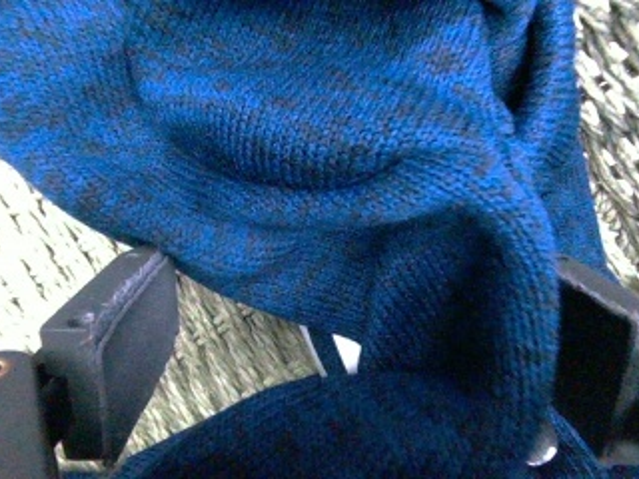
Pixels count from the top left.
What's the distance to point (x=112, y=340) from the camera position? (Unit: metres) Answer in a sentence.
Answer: Point (x=112, y=340) is at a depth of 0.067 metres.
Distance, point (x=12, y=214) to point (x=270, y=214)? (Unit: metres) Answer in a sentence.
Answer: In the real scene, point (x=12, y=214) and point (x=270, y=214) are separated by 0.132 metres, point to point.
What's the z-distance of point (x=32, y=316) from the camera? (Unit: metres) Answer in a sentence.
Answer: The z-distance from the camera to point (x=32, y=316) is 0.154 metres.
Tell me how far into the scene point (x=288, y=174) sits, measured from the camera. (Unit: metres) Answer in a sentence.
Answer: The distance from the camera to point (x=288, y=174) comes out to 0.068 metres.
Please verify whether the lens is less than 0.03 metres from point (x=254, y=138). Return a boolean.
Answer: False
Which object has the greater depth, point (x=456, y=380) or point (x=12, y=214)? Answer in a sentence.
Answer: From the camera's viewpoint, the farther of point (x=456, y=380) and point (x=12, y=214) is point (x=12, y=214).
